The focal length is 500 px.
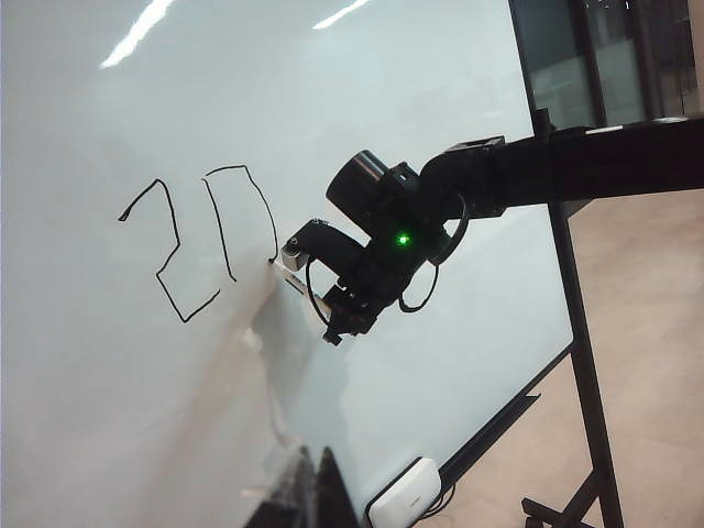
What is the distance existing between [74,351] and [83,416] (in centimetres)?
6.3

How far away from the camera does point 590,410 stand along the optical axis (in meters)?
1.10

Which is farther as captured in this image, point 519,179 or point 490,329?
point 490,329

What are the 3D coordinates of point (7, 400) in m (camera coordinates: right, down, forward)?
(-0.311, 0.119, 0.439)

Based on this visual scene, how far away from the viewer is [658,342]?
6.963ft

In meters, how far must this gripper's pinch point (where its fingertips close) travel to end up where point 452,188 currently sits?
0.34

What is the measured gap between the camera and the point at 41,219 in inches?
17.73

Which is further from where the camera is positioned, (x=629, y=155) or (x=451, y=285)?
(x=451, y=285)

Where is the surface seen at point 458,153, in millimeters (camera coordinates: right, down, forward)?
(80, -92, 413)

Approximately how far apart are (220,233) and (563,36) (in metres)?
3.79

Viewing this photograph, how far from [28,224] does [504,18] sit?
77.9cm

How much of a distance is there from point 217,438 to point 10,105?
384 mm

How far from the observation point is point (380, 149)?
0.69m

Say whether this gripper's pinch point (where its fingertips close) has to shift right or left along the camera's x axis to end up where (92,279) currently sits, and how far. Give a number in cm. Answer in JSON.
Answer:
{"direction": "left", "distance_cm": 24.7}

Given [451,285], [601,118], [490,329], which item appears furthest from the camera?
[601,118]

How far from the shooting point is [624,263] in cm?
294.2

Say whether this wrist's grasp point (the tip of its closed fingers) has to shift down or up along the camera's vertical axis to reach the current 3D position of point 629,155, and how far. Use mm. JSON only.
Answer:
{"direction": "up", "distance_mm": 115}

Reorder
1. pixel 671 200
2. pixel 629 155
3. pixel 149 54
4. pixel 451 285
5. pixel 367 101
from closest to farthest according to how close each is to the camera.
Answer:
1. pixel 629 155
2. pixel 149 54
3. pixel 367 101
4. pixel 451 285
5. pixel 671 200

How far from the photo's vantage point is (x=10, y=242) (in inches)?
17.18

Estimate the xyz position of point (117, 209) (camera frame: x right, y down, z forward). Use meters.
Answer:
(-0.238, -0.054, 0.488)

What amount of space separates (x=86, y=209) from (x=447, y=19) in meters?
0.59

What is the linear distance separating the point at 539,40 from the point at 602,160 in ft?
11.63

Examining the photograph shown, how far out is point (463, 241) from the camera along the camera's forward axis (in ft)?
2.66

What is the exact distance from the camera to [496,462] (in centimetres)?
173.6

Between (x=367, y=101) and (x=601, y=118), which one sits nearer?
(x=367, y=101)

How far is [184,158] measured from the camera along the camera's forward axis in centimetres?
52.7

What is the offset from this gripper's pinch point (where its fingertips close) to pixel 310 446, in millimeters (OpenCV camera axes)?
(-56, 193, 545)
